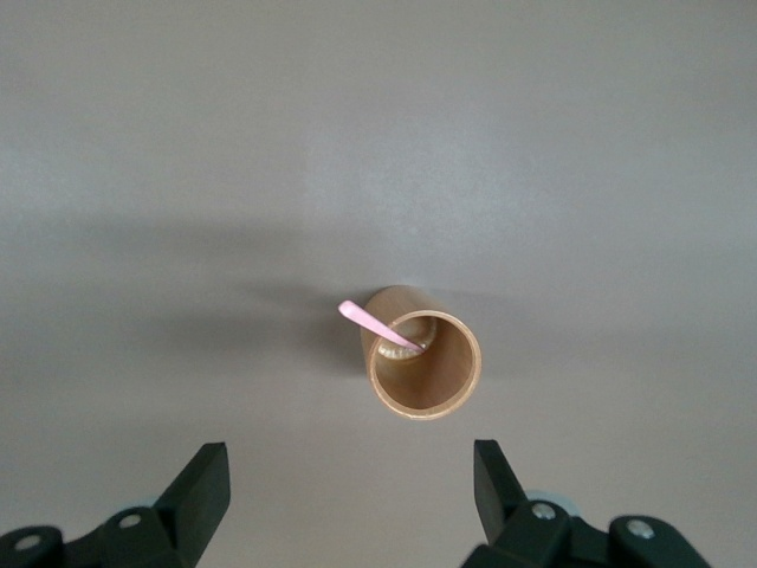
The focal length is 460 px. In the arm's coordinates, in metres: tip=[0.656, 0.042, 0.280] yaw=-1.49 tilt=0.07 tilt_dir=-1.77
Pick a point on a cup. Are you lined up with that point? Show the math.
Cup: at (427, 385)
Going straight down, the gripper lands at: (347, 310)
Gap right in the picture ~ 0.064 m
Gap up in the picture ~ -0.050 m
Picture right, in the arm's axes = (cos(yaw), sin(yaw)) = (cos(-1.49), sin(-1.49)) = (0.081, -0.997)
Picture up, in the arm's axes = (-sin(yaw), cos(yaw)) = (0.997, 0.081)
Move = gap right * picture right + gap up * picture up = 0.064 * (0.081, -0.997) + (-0.050) * (0.997, 0.081) = (-0.045, -0.068) m
Target = tip + move = (0.656, 0.042) + (-0.045, -0.068) = (0.611, -0.026) m
Length of the move = sqrt((-0.045)**2 + (-0.068)**2) = 0.082 m
Lined up (within 0.02 m)? 0.082 >= 0.02, so no
